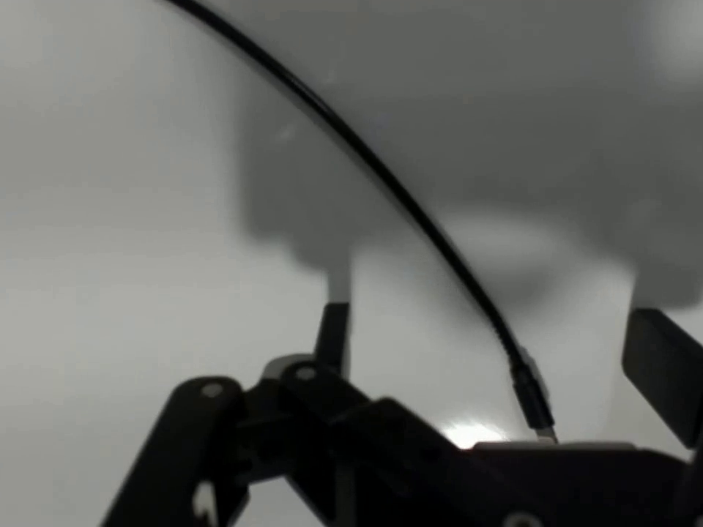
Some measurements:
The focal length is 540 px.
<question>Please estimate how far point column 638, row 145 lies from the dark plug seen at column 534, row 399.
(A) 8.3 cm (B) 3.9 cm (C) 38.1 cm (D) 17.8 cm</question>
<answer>A</answer>
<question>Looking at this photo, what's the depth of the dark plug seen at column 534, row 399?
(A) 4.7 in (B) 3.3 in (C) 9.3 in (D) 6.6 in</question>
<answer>D</answer>
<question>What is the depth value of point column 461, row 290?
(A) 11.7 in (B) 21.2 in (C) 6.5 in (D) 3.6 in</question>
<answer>C</answer>
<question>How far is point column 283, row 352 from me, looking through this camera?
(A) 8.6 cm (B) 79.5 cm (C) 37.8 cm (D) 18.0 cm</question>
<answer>D</answer>
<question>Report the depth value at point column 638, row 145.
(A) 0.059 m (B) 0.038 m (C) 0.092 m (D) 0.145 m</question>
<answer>D</answer>
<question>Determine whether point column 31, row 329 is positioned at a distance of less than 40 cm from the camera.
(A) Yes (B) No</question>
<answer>A</answer>
